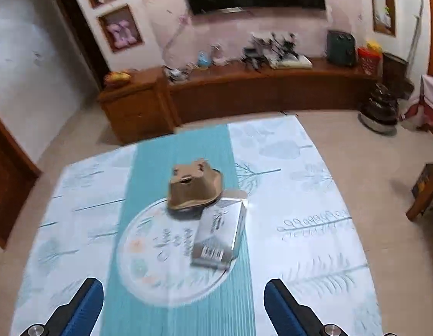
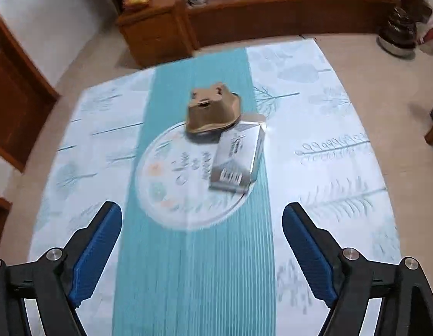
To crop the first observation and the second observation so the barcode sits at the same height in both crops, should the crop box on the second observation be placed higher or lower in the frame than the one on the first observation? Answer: higher
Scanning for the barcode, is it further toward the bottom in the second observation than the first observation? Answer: no
